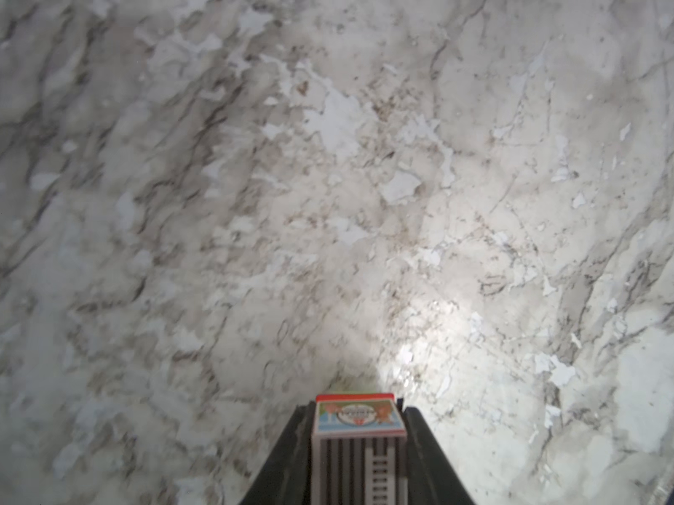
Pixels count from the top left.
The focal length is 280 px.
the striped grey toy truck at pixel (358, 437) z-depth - 7 cm
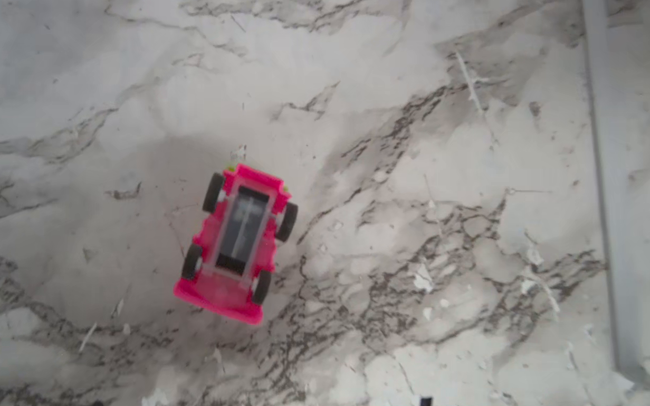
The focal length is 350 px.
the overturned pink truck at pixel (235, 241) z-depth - 11 cm
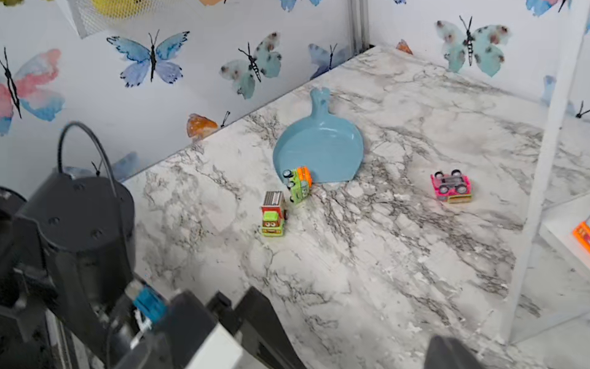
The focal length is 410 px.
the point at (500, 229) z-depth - 52 cm
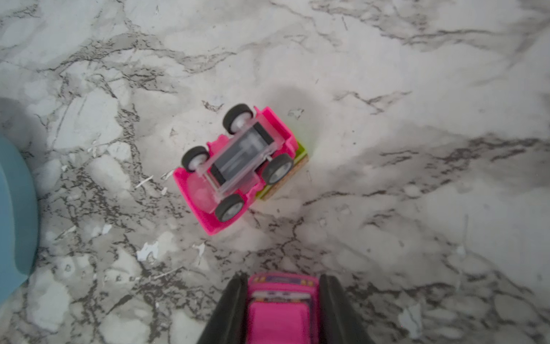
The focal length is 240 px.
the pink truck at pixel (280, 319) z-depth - 8 cm
